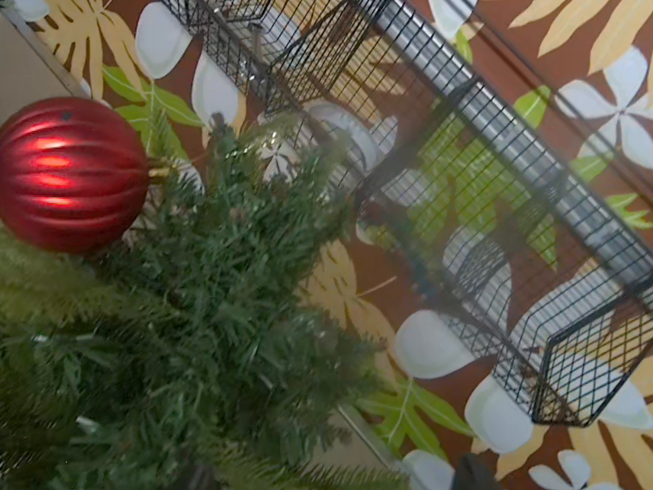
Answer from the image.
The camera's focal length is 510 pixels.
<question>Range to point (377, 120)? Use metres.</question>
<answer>0.553 m</answer>
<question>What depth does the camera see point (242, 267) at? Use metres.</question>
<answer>0.220 m</answer>
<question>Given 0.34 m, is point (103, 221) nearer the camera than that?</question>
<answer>yep</answer>
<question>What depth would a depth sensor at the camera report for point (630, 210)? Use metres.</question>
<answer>0.464 m</answer>
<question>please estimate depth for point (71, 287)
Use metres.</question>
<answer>0.182 m</answer>
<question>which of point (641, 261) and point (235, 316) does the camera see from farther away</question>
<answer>point (641, 261)</answer>
